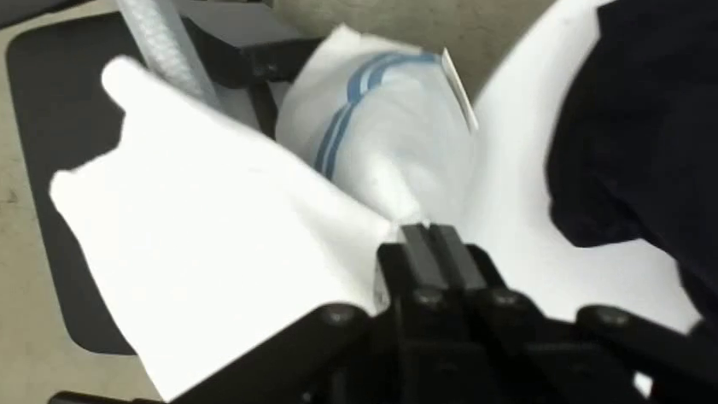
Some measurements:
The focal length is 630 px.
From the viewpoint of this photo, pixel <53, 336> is 55.2 in away.
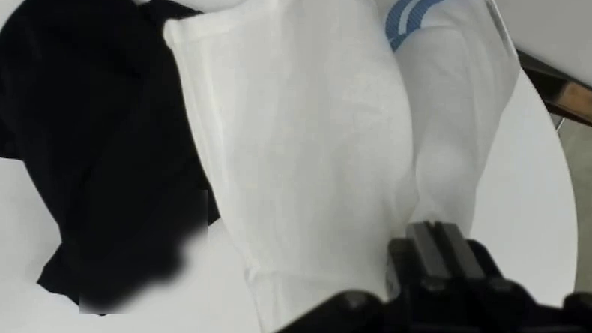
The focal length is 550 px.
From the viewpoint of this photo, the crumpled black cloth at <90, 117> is 19.3 in away.
